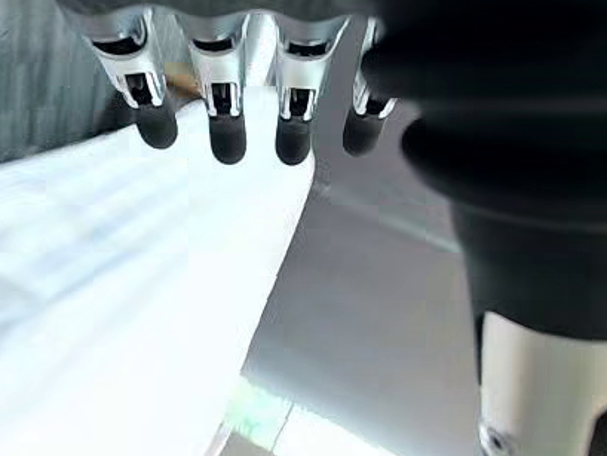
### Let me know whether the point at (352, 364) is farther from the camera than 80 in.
no

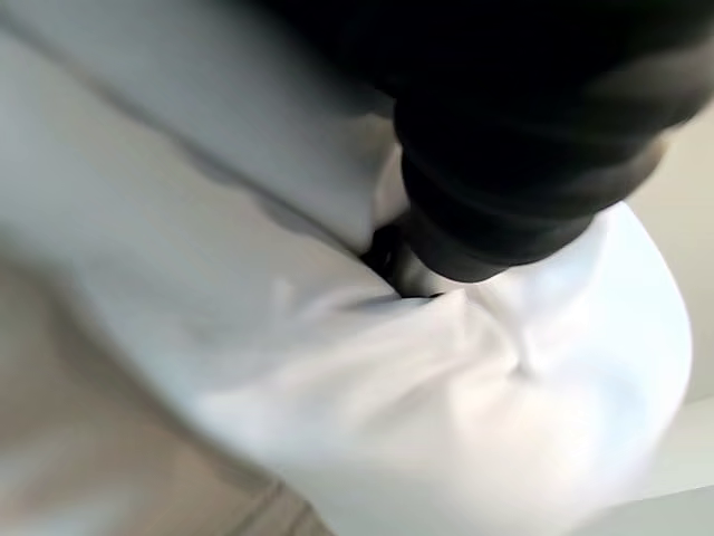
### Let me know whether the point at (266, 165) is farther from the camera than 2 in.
yes

